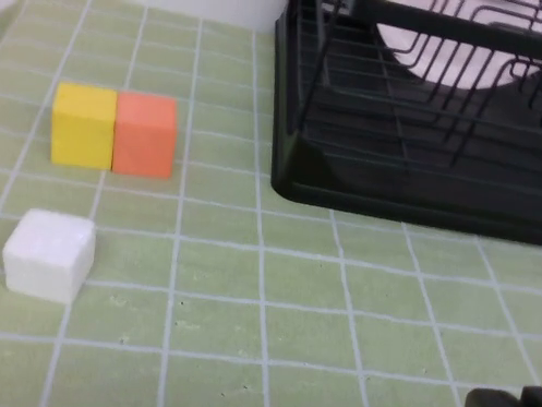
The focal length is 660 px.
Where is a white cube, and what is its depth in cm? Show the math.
Pixel: (49, 255)
Endpoints: (5, 244), (92, 265)
Size in the image = √((92 − 5)² + (265 − 244)²) = 89 px
True size ≈ 4.4 cm
Distance from the camera = focal length × true size / size in the image = 660 × 4.4 / 89 = 32.6 cm
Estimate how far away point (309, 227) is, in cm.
41.6
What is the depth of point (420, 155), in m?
0.46
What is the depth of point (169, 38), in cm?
57.4
